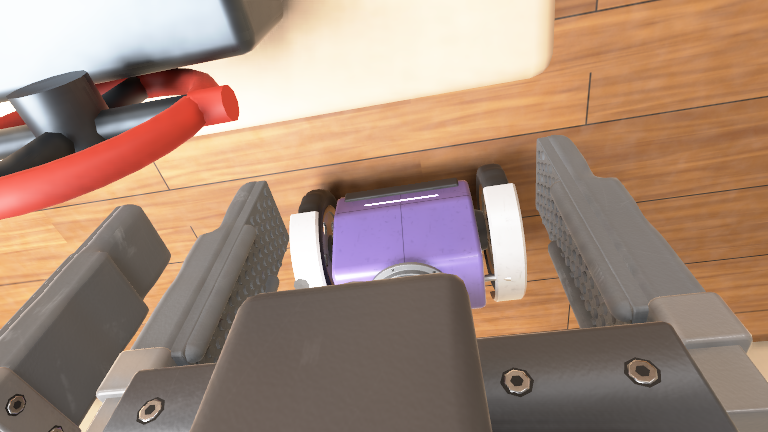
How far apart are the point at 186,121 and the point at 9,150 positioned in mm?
107

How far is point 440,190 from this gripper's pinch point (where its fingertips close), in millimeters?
923

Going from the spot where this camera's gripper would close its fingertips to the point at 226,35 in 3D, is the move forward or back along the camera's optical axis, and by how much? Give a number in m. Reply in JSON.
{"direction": "forward", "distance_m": 0.072}

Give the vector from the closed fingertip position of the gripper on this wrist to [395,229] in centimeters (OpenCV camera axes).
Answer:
(2.1, 4.1, 85.5)

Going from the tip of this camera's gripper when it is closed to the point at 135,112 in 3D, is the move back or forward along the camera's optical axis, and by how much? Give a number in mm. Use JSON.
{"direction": "forward", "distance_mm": 51}

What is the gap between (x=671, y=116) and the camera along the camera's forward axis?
43.77 inches

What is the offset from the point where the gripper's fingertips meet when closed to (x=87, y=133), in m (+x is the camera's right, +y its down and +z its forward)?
(-0.152, -0.032, 0.052)

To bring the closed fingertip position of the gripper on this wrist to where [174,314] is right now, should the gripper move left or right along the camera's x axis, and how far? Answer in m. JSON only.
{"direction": "left", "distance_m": 0.058}

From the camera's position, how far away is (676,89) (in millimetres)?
1070

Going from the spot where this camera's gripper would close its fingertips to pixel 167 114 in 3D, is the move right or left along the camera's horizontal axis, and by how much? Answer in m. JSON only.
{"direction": "left", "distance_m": 0.103}

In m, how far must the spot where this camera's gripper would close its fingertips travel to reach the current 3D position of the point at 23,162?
0.163

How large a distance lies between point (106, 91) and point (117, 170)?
5.03 inches

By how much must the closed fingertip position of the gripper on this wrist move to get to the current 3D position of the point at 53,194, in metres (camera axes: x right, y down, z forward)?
(-0.134, 0.001, 0.007)

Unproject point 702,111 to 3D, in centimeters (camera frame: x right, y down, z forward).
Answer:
(81.6, -26.8, 110.1)

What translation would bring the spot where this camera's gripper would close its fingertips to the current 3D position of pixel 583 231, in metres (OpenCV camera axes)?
(0.041, 0.013, -0.054)

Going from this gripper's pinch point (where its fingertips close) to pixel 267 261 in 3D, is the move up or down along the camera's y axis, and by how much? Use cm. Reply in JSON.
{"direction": "down", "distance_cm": 2.4}

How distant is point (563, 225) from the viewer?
0.122 meters

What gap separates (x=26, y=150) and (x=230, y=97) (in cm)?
9.0

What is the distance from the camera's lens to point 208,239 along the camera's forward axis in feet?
0.427

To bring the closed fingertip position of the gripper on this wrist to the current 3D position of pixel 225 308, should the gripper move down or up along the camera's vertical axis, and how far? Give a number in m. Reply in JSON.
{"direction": "down", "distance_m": 0.034}
